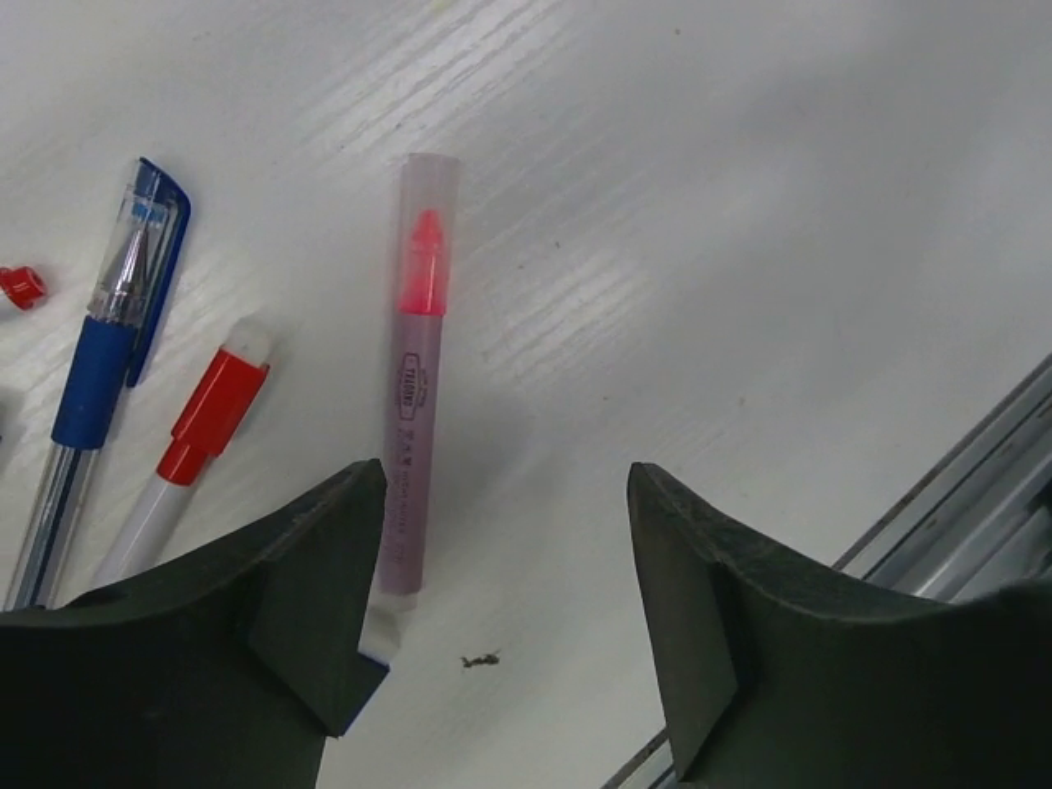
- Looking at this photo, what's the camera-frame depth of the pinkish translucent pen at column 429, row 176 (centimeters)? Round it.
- 16 cm.
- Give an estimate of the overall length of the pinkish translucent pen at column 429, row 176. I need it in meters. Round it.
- 0.12 m.
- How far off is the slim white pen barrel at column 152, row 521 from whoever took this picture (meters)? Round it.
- 0.15 m.
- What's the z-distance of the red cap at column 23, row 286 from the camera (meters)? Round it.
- 0.13 m.
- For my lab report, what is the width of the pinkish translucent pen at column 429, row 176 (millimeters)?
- 12 mm.
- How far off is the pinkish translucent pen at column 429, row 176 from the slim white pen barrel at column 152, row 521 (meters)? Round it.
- 0.11 m.
